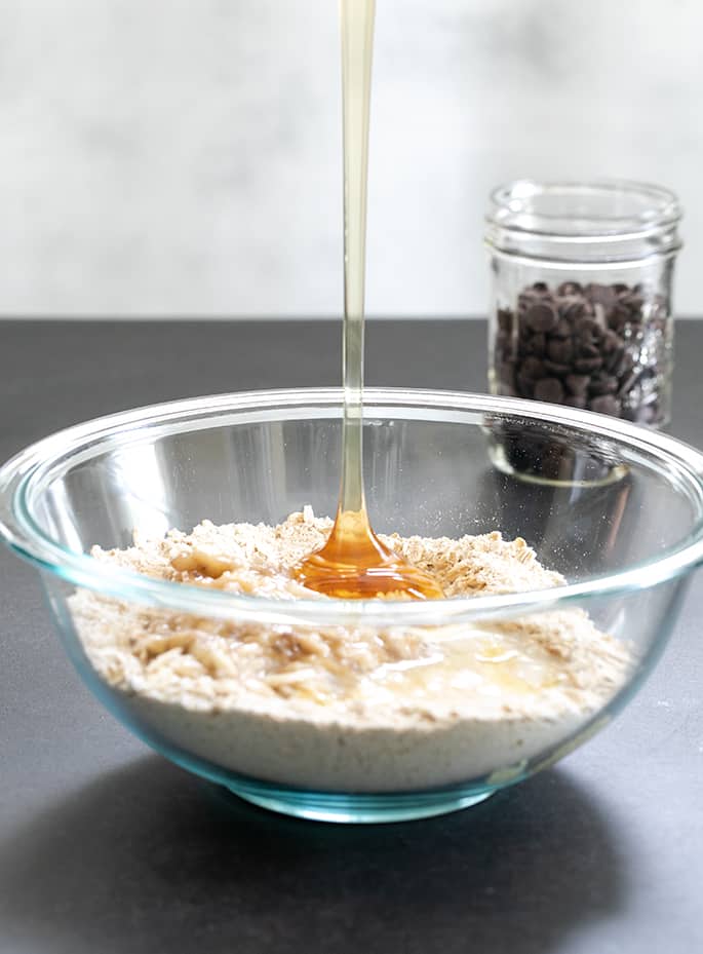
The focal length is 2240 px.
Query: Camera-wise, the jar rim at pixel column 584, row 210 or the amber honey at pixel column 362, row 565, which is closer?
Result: amber honey
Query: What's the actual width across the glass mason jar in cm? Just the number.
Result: 7.4
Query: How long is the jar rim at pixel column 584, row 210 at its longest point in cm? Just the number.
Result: 8.3
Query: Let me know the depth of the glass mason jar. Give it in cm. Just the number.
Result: 90.0
